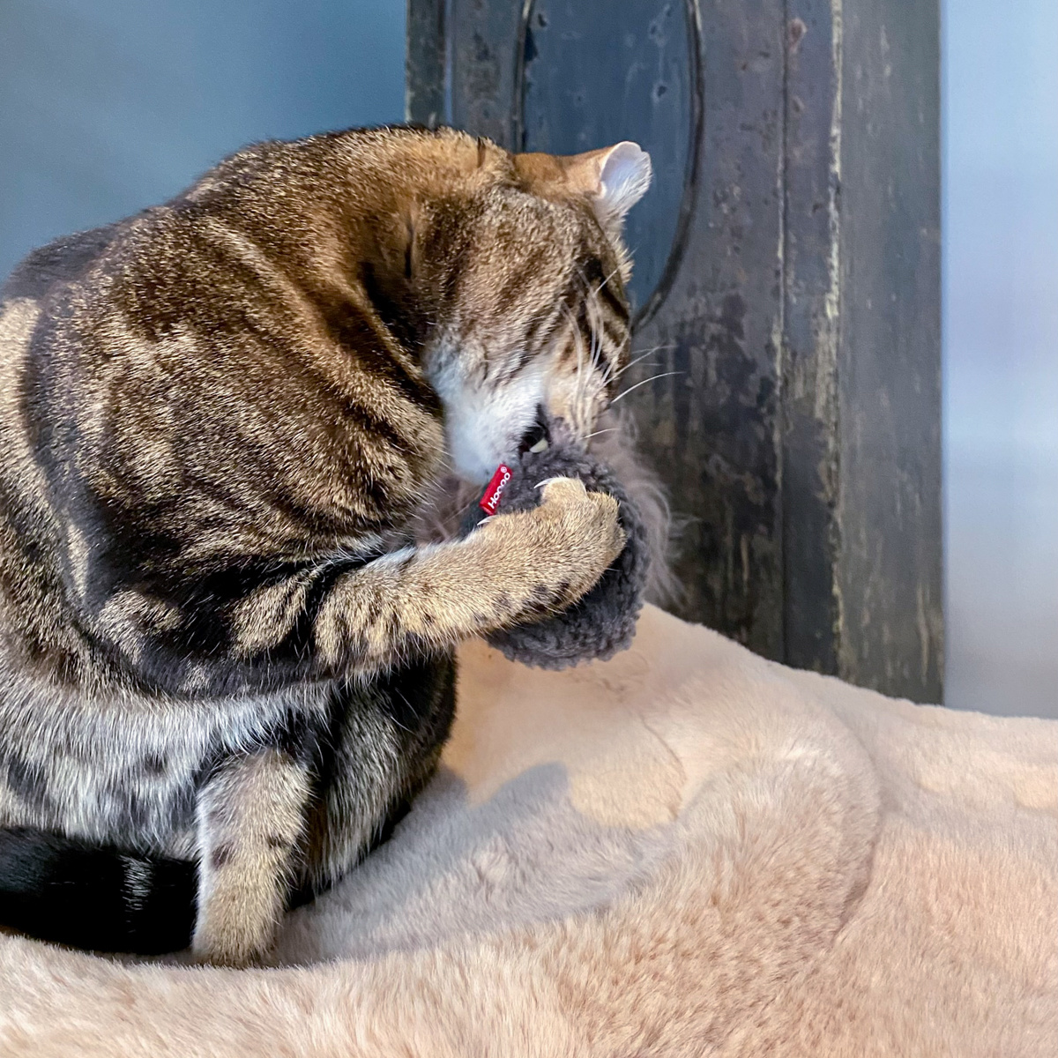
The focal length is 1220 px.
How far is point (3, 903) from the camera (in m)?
0.368
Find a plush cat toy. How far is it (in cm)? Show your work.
Position in the image: (612, 591)
Edge pixels: (552, 434), (588, 660)
Apparent size = sqrt((588 - 552)^2 + (660 - 434)^2) = 229 px
Real size: about 7.5 cm
Depth = focal length * real size / apparent size = 1220 * 7.5 / 229 = 40.0 cm
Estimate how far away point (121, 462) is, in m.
0.365
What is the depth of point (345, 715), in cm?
42.6
